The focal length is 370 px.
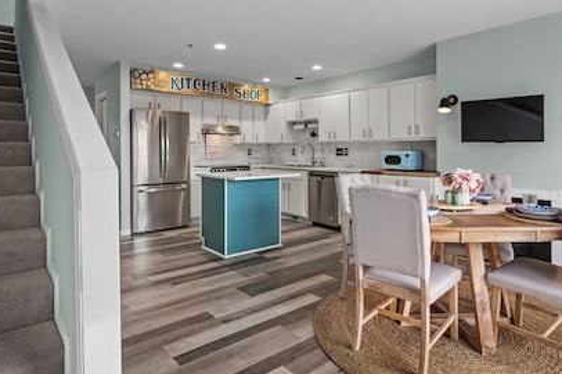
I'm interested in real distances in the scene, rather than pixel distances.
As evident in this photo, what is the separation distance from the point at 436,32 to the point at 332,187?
2.67 m

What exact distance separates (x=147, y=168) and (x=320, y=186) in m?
2.68

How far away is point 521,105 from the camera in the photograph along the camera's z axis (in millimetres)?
3539

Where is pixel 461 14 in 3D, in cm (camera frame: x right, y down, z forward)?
(176, -168, 334)

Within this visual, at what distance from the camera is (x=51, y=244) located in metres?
1.99

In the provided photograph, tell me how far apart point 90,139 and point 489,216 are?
2.42m

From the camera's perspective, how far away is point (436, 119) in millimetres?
4526

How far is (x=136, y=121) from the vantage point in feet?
17.7

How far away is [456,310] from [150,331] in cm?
204

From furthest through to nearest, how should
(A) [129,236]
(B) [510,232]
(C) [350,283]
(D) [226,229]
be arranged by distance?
(A) [129,236]
(D) [226,229]
(C) [350,283]
(B) [510,232]

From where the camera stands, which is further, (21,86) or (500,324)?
(21,86)

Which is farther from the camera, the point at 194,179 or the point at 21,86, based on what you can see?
the point at 194,179

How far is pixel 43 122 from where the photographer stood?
2.15 meters

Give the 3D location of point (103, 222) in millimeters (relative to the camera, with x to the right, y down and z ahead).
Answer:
(-623, 116, 1322)

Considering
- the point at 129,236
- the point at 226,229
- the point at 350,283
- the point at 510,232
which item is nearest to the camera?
the point at 510,232

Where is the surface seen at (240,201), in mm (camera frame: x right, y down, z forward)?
(-477, 149, 4376)

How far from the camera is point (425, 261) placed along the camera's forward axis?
2031 mm

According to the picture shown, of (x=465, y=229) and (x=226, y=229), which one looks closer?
(x=465, y=229)

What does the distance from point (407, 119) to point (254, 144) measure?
347 cm

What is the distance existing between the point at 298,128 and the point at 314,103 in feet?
2.46

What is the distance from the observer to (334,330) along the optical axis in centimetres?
263

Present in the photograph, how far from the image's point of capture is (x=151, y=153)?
5558mm

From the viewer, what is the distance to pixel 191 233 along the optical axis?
5563 mm
